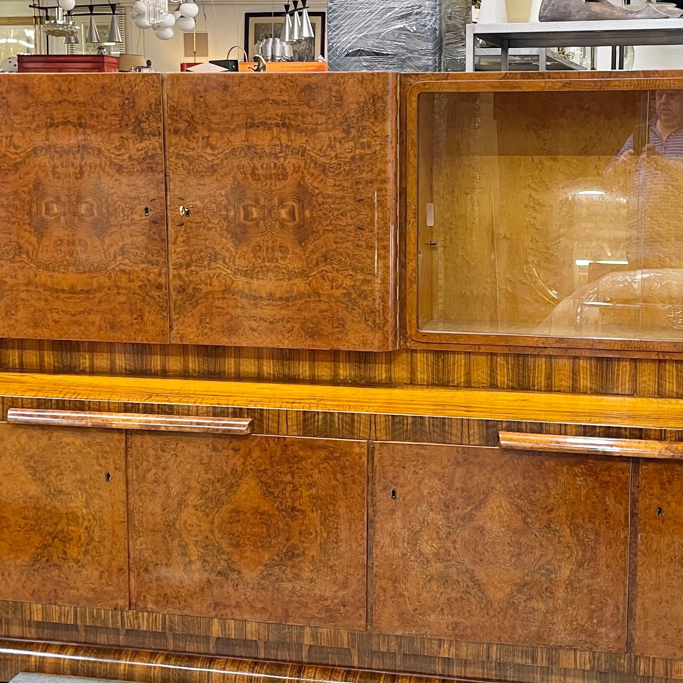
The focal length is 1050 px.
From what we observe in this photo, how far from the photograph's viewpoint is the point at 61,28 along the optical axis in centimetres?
1182

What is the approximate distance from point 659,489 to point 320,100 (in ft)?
3.95

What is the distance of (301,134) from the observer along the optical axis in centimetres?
256

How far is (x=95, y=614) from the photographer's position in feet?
8.86

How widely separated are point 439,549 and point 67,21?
34.6ft

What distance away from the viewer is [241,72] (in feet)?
8.56

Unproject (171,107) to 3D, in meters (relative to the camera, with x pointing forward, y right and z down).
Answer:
(2.64, -0.42, -0.58)

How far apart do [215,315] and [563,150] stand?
988 mm

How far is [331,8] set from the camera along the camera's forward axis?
267cm

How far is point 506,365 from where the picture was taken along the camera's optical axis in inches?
103

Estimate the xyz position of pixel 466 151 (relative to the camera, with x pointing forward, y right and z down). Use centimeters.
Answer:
(269, 32, -49)

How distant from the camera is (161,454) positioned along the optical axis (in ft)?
8.51

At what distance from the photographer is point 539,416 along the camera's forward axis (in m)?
2.36

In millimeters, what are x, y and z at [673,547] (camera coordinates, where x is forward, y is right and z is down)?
(2288, 728, 452)

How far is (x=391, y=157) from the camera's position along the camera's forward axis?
253cm

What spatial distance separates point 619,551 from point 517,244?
2.76 feet

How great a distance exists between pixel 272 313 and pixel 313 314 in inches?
4.2

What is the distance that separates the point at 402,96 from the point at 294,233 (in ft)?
1.41
